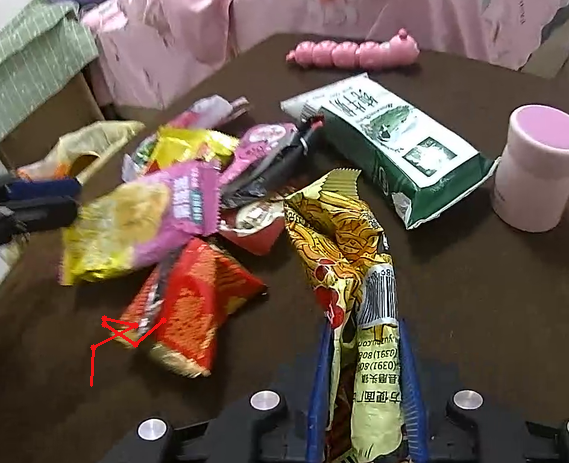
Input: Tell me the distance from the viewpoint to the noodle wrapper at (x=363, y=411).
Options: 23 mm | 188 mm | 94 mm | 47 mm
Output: 94 mm
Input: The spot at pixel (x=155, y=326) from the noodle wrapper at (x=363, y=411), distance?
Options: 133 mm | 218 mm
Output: 133 mm
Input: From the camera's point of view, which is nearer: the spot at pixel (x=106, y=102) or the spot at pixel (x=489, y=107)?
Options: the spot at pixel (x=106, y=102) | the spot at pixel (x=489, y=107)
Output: the spot at pixel (x=489, y=107)
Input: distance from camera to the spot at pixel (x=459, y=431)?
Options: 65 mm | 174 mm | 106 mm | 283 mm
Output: 65 mm
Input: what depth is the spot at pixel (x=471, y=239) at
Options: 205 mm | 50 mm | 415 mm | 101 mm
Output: 205 mm
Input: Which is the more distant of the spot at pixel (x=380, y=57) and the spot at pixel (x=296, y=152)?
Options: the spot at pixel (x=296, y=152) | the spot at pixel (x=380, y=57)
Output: the spot at pixel (x=380, y=57)
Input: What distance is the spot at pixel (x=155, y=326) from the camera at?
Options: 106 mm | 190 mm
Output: 190 mm
